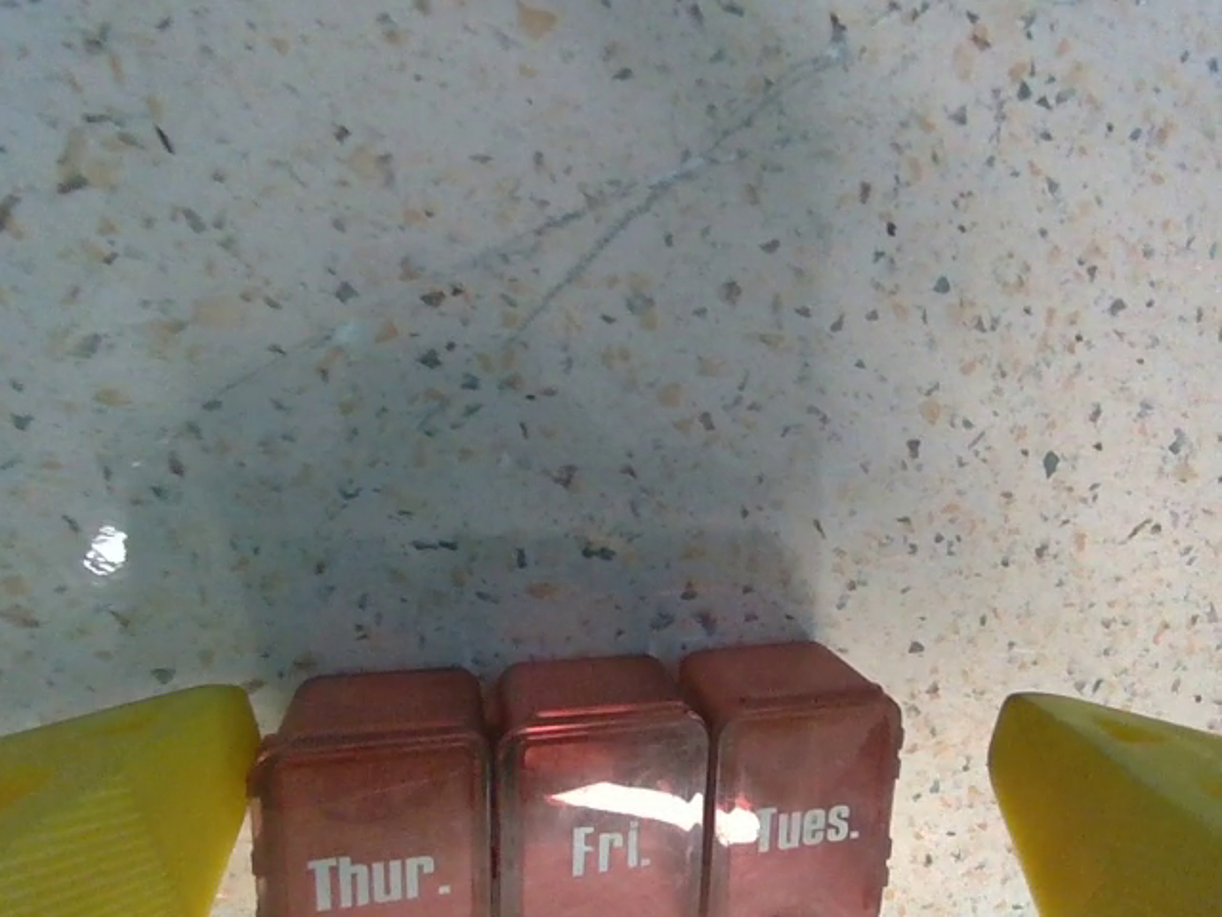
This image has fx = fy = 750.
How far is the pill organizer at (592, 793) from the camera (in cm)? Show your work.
Actual size ≈ 8.1 cm
Edges: (251, 779), (894, 779)
Size in pixels = 894 − 251 = 643 px
Distance from the camera = focal length × actual size ÷ size in pixels = 750 × 8.1 ÷ 643 = 9.4 cm
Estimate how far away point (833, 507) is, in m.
0.120
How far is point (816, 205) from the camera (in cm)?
11.1
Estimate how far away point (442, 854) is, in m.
0.089
